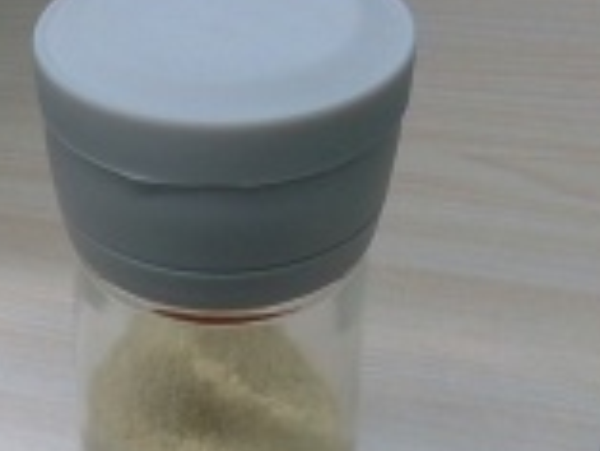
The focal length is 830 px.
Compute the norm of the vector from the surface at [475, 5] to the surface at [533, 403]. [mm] Around 244 mm.
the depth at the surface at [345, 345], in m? It's about 0.158 m away.
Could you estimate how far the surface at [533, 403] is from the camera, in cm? Roughly 24.6 cm from the viewpoint.
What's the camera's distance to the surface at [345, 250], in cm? It's 13.2 cm away.
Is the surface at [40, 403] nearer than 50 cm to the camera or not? yes
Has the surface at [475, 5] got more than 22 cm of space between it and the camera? yes
